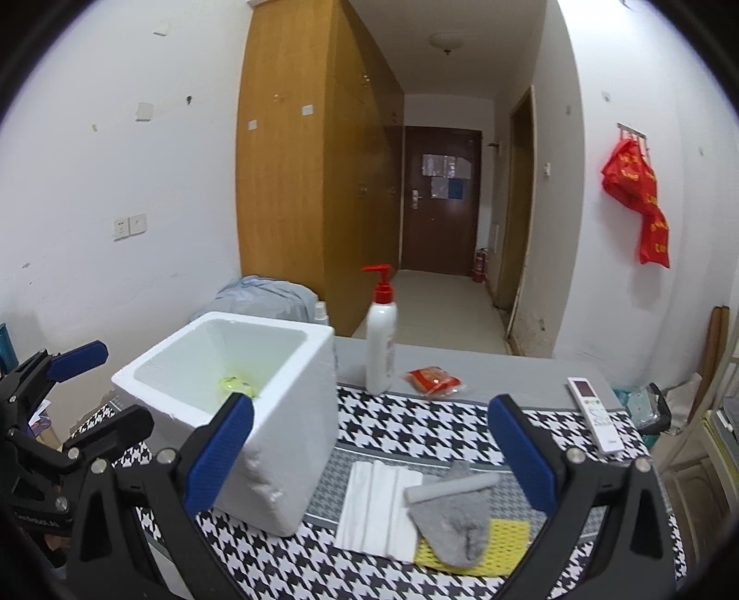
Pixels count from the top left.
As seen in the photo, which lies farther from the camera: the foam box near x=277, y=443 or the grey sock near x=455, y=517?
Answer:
The grey sock
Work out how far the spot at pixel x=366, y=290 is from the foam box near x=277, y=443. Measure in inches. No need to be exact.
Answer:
About 89 in
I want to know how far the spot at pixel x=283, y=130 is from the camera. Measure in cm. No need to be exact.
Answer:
About 125 cm
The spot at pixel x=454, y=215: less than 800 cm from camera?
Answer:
Yes
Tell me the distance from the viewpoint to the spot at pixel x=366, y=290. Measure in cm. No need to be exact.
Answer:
About 241 cm
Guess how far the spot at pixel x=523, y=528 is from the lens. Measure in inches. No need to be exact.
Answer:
About 8 in
